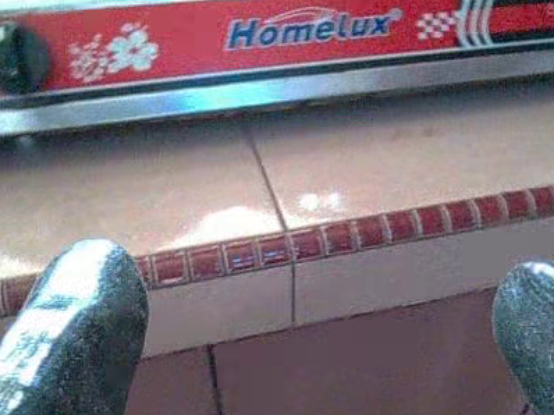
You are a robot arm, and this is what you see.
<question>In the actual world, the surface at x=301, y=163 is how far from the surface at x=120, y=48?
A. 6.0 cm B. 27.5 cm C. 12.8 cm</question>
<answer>C.</answer>
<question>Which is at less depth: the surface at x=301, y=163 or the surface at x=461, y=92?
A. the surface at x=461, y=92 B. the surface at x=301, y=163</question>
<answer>B.</answer>
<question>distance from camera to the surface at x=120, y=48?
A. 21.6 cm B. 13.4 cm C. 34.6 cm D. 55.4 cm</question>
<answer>C.</answer>
